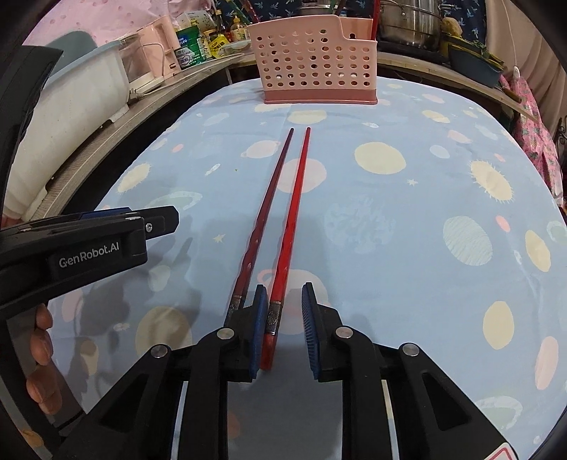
In terms of distance to the camera, between the pink perforated utensil holder near (315, 59) and the brighter chopstick near (292, 216) the larger belongs to the pink perforated utensil holder.
In the comparison between the darker chopstick near (264, 212) and the surface at (118, 128), the closer to the camera is the darker chopstick near (264, 212).
Along the camera's viewing axis, the tablecloth near (407, 219) is 145 mm out.
Relative to the camera, the surface at (440, 166) sits at a depth of 172 mm.
The distance from the tablecloth near (407, 219) to the darker chopstick near (264, 212) is 109 mm.
The depth at the surface at (280, 146) is 220 mm.
The estimated depth of the surface at (360, 72) from the camera is 234 mm.
Of the surface at (403, 252) and the surface at (438, 306), the one nearer the lens is the surface at (438, 306).
